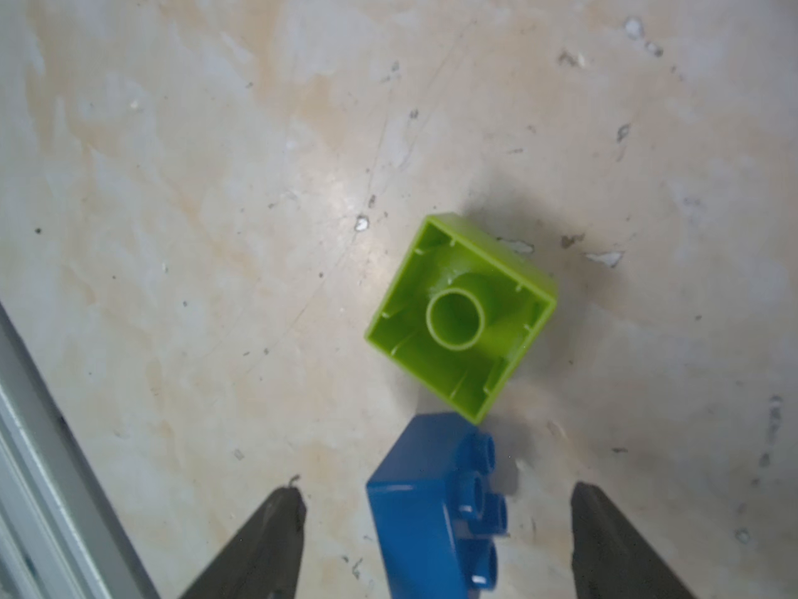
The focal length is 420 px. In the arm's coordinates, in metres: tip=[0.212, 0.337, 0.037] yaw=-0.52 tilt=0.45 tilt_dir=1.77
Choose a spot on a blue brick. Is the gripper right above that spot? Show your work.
Blue brick: at (435, 514)
Where the gripper would land: (441, 497)
Error right in the image ≈ 0.001 m
Error up in the image ≈ 0.000 m
Image right, in the arm's axes = (cos(yaw), sin(yaw)) = (cos(-0.52), sin(-0.52)) = (0.868, -0.497)
Image up, in the arm's axes = (-sin(yaw), cos(yaw)) = (0.497, 0.868)
Move = error right × image right + error up × image up = 0.001 × (0.868, -0.497) + 0.000 × (0.497, 0.868) = (0.001, 0.000) m
Goal = tip + move = (0.212, 0.337) + (0.001, 0.000) = (0.213, 0.337) m
Distance to move = √(0.001² + 0.000²) = 0.001 m
Lined up (within 0.02 m)? 0.001 < 0.02, so yes
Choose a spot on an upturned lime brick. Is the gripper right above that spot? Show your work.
Upturned lime brick: at (462, 316)
Where the gripper would land: (441, 497)
Error right in the image ≈ 0.002 m
Error up in the image ≈ 0.035 m
Image right, in the arm's axes = (cos(yaw), sin(yaw)) = (cos(-0.52), sin(-0.52)) = (0.868, -0.497)
Image up, in the arm's axes = (-sin(yaw), cos(yaw)) = (0.497, 0.868)
Move = error right × image right + error up × image up = 0.002 × (0.868, -0.497) + 0.035 × (0.497, 0.868) = (0.019, 0.029) m
Goal = tip + move = (0.212, 0.337) + (0.019, 0.029) = (0.231, 0.366) m
Distance to move = √(0.019² + 0.029²) = 0.035 m
Lined up (within 0.02 m)? 0.035 ≥ 0.02, so no
